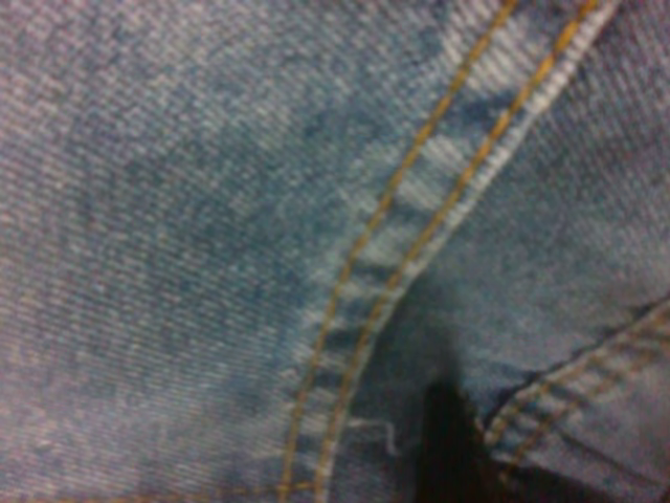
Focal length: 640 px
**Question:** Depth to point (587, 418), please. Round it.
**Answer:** 0.10 m.

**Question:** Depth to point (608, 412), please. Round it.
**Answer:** 0.10 m.

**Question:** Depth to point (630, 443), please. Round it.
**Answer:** 0.11 m.

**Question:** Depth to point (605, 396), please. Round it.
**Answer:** 0.10 m.

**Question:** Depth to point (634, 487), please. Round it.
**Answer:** 0.11 m.

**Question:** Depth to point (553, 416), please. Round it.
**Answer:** 0.11 m.

